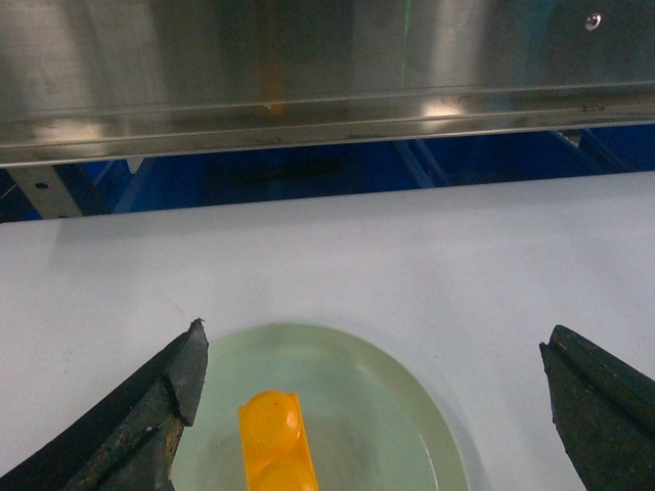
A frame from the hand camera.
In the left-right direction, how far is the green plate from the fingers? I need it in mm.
Right by 16mm.
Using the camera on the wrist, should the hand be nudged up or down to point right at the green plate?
Down.
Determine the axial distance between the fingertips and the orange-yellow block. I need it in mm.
Roughly 36mm.
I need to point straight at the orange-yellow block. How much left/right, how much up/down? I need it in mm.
Left by 35mm / down by 86mm.
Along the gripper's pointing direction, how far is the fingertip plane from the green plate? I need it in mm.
Roughly 72mm.
